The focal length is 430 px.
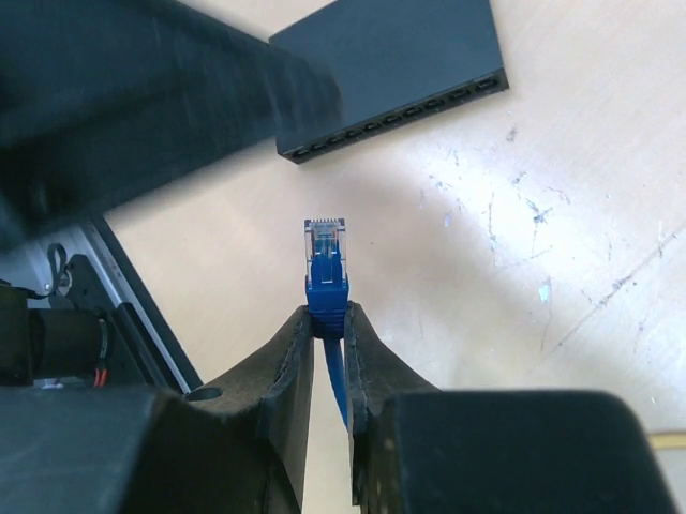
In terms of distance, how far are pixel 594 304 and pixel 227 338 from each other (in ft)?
0.84

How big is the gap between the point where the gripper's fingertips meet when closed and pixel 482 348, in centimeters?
13.0

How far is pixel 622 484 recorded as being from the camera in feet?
0.10

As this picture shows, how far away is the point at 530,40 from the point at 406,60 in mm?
74

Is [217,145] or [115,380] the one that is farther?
[115,380]

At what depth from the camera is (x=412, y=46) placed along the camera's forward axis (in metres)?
0.26

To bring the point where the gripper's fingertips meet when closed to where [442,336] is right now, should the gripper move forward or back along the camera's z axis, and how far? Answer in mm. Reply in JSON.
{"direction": "forward", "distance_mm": 106}

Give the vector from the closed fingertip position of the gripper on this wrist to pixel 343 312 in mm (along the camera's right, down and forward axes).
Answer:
(5, -3, -14)

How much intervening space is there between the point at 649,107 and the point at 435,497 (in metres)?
0.26

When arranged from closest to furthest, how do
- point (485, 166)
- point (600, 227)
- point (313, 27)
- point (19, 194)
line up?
point (19, 194) → point (600, 227) → point (485, 166) → point (313, 27)

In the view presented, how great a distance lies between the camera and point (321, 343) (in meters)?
0.29

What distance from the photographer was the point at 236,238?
1.139 ft

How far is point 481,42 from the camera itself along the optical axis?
0.24 m

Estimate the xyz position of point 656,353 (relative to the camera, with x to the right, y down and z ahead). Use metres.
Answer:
(0.151, 0.046, 0.203)

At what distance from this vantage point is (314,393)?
0.964 ft

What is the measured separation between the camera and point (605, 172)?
8.81 inches

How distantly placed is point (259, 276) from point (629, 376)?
245mm

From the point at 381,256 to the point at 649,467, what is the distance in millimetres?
252

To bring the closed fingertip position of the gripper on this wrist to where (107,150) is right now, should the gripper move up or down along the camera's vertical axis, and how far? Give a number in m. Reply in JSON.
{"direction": "up", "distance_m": 0.045}

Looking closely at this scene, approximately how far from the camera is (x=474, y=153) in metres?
0.26

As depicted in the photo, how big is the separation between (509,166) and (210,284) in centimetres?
24.7

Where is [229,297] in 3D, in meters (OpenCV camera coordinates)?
(-0.093, 0.030, 0.343)

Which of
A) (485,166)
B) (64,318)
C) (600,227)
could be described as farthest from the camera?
(64,318)

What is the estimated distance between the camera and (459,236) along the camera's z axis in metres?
0.26

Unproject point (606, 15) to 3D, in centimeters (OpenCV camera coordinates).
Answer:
(14.5, -13.6, 23.3)

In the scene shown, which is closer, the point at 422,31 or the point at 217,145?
the point at 217,145

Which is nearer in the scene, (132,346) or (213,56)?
(213,56)
